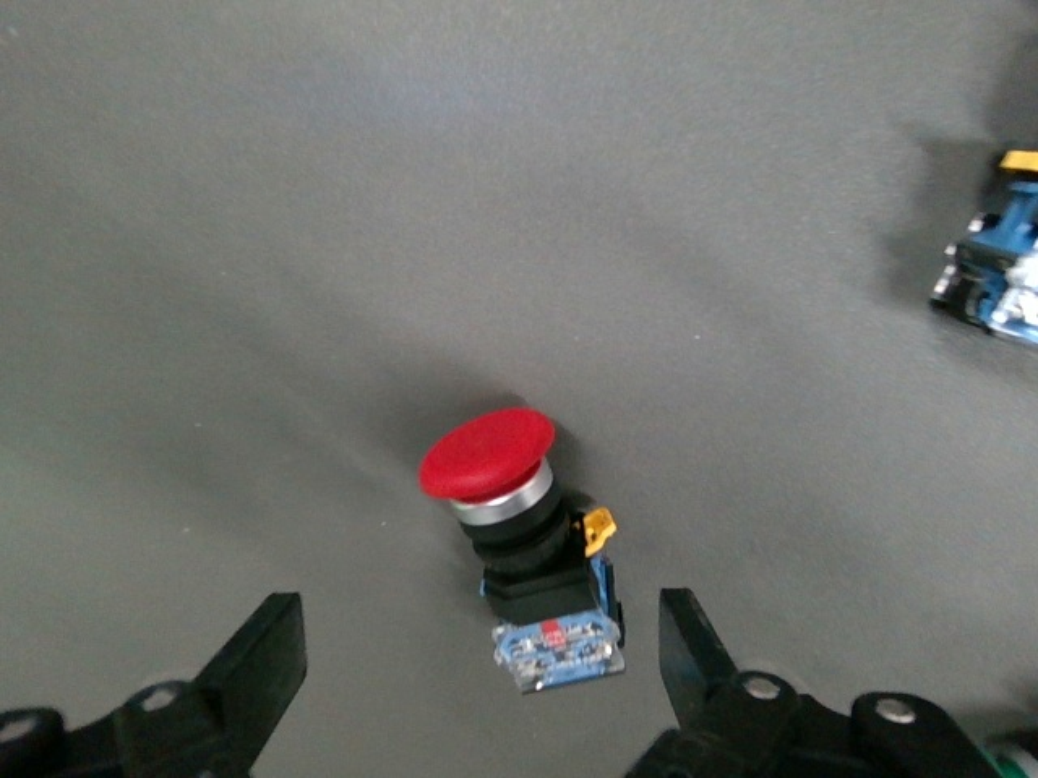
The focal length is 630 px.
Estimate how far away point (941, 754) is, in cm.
8.8
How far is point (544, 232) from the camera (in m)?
0.17
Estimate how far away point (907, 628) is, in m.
0.20
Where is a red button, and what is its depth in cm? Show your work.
Location: (492, 454)
Endpoints: (423, 490), (552, 425)
Span in pixels = sqrt((552 - 423)^2 + (490 - 425)^2) = 144 px
Physical span: about 3.8 cm
Distance from the camera = focal length * physical span / span in pixels = 630 * 3.8 / 144 = 16.6 cm
